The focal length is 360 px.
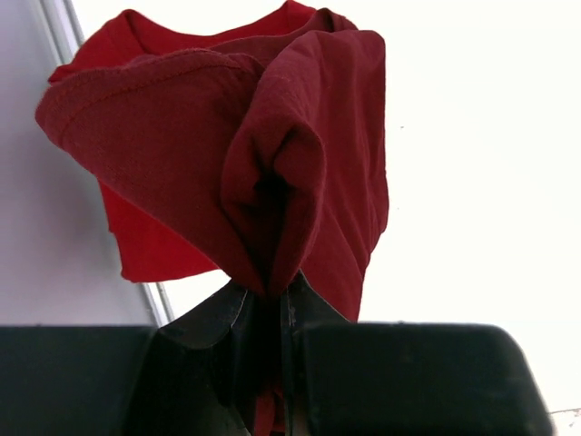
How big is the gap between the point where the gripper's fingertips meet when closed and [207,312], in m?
0.064

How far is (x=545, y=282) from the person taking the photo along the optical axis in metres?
0.417

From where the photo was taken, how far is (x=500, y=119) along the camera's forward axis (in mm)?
361

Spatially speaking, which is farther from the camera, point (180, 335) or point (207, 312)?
point (207, 312)

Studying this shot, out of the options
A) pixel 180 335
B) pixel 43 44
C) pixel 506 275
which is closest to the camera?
pixel 180 335

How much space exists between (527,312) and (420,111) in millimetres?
282

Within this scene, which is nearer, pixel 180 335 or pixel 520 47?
pixel 180 335

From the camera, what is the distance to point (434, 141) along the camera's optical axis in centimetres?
36.8

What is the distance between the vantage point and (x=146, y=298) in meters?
0.448

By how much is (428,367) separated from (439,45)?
38.4 cm

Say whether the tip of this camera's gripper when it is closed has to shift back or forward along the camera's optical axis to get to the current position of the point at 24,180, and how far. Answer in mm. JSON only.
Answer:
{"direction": "forward", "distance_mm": 164}

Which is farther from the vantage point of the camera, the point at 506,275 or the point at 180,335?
the point at 506,275

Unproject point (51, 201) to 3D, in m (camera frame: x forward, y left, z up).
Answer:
(0.342, 0.230, 0.022)

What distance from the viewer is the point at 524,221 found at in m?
0.394

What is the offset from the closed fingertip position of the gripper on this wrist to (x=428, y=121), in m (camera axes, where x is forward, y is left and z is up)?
(0.212, -0.151, 0.122)

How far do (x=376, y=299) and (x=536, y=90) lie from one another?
0.276 m

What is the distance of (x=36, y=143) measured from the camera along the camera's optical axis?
0.334 m

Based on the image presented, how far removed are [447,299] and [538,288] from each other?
10.9cm

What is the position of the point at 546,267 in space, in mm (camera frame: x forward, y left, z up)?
(411, -304, -51)

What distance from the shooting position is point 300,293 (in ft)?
0.329

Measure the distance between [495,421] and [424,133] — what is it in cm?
37.7

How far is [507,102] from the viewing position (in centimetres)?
35.5

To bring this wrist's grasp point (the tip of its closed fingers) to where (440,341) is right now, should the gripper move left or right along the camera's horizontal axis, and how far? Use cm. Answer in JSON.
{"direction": "right", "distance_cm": 2.0}

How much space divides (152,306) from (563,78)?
0.519 metres

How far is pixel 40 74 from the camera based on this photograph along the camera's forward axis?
1.142 ft

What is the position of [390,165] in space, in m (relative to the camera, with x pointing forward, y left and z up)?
(0.376, -0.110, 0.062)

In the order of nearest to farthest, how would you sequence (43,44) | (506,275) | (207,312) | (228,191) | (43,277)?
(207,312)
(228,191)
(43,277)
(43,44)
(506,275)
